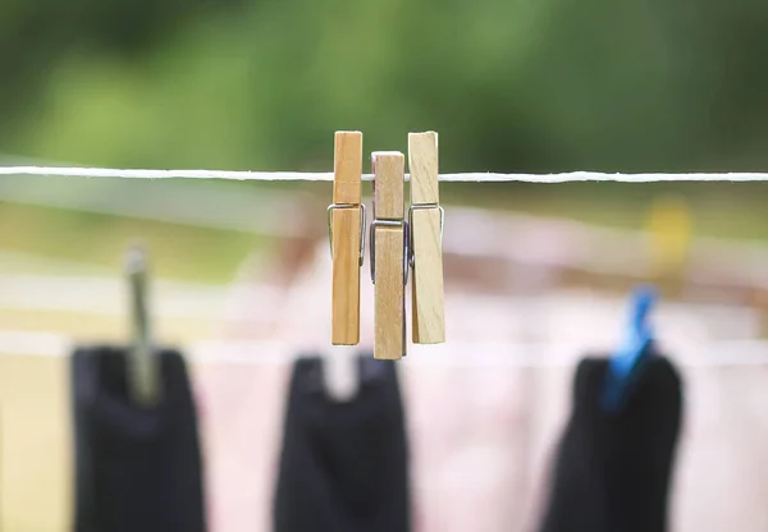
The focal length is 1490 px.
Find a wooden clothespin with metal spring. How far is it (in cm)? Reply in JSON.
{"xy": [346, 237], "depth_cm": 55.9}
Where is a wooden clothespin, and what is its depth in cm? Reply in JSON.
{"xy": [426, 239], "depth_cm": 55.8}
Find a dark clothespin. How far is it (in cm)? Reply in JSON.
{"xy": [141, 331], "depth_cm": 62.9}
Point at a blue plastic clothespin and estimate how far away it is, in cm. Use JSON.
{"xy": [630, 349], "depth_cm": 63.3}
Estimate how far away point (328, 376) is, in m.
0.647
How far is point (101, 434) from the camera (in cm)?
63.9
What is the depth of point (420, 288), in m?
0.560
